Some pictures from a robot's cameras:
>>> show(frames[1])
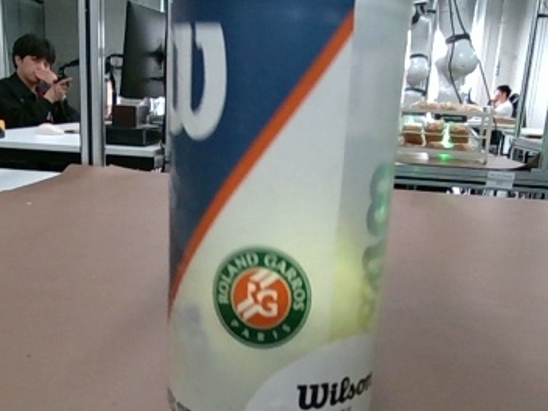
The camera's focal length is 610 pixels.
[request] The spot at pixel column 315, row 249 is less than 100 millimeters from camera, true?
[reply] no
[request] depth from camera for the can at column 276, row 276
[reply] 175 millimeters
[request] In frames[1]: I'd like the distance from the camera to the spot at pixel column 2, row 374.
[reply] 368 millimeters
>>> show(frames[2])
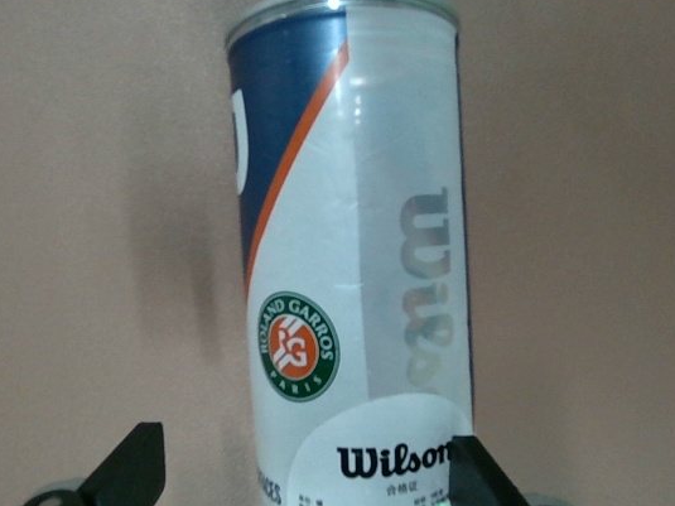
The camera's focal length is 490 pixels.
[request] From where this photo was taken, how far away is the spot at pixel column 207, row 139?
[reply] 199 millimeters
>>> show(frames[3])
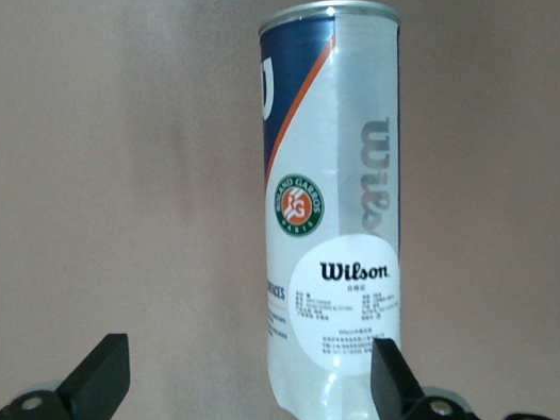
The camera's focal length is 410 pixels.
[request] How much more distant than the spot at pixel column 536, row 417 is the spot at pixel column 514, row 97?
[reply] 174 millimeters
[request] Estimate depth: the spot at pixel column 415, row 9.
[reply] 262 millimeters
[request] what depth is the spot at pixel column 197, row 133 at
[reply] 258 millimeters
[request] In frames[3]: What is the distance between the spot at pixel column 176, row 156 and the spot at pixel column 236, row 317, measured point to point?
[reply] 111 millimeters
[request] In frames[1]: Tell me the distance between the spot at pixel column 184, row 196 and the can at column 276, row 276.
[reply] 37 millimeters
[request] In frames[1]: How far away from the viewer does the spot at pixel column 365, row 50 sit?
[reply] 167 millimeters
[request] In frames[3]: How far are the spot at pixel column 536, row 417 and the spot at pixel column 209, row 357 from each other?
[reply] 210 millimeters
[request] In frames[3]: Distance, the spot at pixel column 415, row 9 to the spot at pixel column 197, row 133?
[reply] 161 millimeters
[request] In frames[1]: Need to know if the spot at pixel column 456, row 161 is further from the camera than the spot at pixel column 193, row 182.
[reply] yes
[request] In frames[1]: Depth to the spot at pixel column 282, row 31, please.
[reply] 161 millimeters
